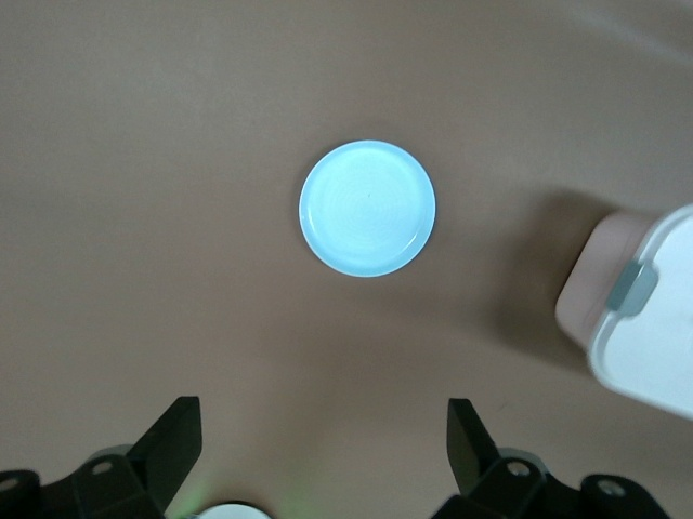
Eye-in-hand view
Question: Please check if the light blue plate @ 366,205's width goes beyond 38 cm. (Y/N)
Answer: N.

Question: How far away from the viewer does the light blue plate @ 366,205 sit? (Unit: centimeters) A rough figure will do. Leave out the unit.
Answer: 58

